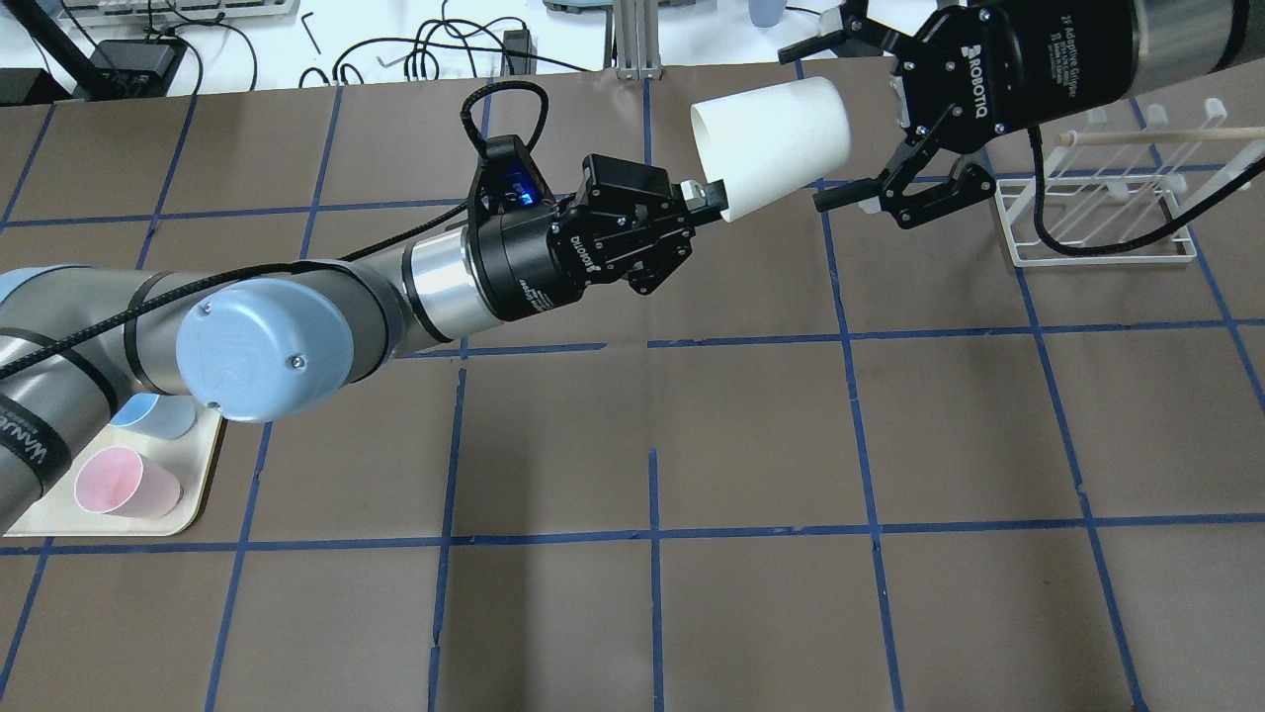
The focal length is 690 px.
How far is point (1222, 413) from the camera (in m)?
0.81
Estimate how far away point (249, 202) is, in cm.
101.6
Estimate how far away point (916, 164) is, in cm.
41.3
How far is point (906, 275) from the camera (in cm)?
90.4
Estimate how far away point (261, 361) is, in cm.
35.9
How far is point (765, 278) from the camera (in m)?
0.91
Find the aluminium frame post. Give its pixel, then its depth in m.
(637, 22), 0.972 m
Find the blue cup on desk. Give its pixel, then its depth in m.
(764, 13), 1.178 m
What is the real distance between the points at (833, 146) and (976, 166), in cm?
8.9
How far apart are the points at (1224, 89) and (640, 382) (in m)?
0.95
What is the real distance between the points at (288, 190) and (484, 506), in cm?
58.3
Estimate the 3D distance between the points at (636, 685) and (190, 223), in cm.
88.6
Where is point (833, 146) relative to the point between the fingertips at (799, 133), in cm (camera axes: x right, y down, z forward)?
1.7, 1.2, -1.5
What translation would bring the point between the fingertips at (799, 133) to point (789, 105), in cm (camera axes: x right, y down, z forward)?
-1.1, -1.0, -2.2
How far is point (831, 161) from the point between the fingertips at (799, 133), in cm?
2.9
